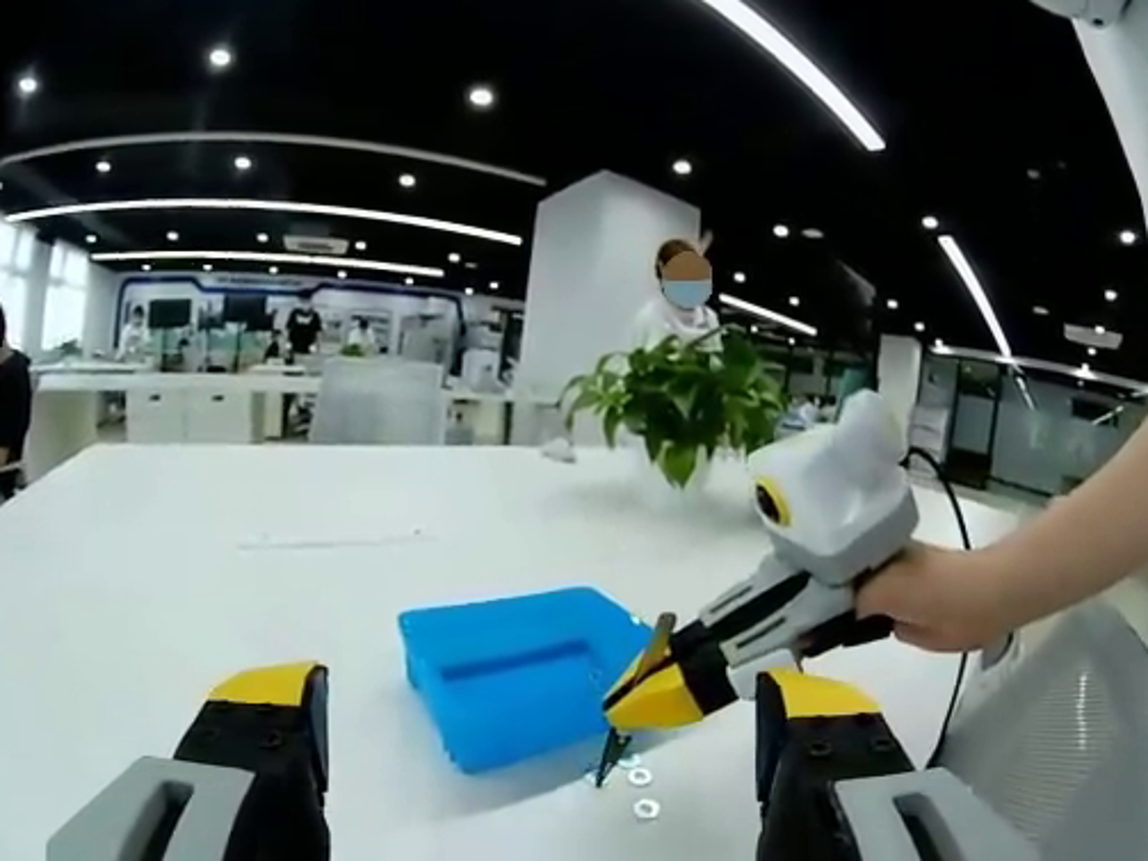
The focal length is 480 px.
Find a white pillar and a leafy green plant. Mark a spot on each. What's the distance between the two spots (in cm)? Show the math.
White pillar: pixel (603, 227), depth ≈ 318.2 cm
Leafy green plant: pixel (699, 398), depth ≈ 74.3 cm
Difference across the image ≈ 146.1 cm
Depth difference = 318.2 - 74.3 = 243.9 cm
Distance = sqrt(difference across the image^2 + depth difference^2) = sqrt(146.1^2 + 243.9^2) = 284.3 cm
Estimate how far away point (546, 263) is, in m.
3.764
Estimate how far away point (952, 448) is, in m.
4.130
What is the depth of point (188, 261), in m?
4.002
